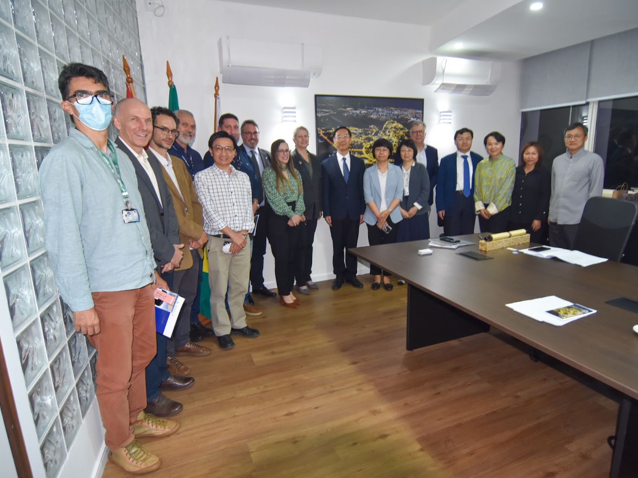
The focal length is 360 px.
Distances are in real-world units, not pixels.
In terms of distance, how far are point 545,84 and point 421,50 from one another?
1.90m

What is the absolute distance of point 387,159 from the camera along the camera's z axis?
410 cm

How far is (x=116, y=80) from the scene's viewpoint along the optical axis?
2.81 m

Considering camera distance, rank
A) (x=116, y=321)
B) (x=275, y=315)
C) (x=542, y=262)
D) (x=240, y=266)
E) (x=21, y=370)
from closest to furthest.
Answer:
(x=21, y=370)
(x=116, y=321)
(x=542, y=262)
(x=240, y=266)
(x=275, y=315)

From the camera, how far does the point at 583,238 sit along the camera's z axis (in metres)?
2.64

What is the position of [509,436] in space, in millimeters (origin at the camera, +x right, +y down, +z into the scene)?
(1008, 1046, 1875)

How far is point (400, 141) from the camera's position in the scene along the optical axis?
15.2 ft

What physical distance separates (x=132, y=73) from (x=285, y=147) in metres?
1.49

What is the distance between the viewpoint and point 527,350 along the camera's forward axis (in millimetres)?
2731

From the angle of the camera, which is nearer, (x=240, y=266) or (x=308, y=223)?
(x=240, y=266)

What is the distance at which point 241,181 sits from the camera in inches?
112

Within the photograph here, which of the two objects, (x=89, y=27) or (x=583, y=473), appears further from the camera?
(x=89, y=27)

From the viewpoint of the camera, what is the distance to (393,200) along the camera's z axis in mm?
3971

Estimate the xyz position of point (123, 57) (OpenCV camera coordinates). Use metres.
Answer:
(-1.50, -1.40, 2.86)

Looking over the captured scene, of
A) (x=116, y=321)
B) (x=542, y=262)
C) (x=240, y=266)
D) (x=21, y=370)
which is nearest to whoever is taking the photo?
(x=21, y=370)

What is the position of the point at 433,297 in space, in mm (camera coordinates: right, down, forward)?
(886, 451, 2753)

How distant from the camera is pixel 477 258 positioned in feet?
7.69

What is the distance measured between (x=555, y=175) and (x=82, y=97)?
13.3ft

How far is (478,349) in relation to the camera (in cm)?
280

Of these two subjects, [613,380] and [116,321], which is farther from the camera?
[116,321]

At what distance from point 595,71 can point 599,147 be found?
3.14 feet

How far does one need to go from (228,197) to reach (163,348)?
1.15m

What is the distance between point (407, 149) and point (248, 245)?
2.14 m
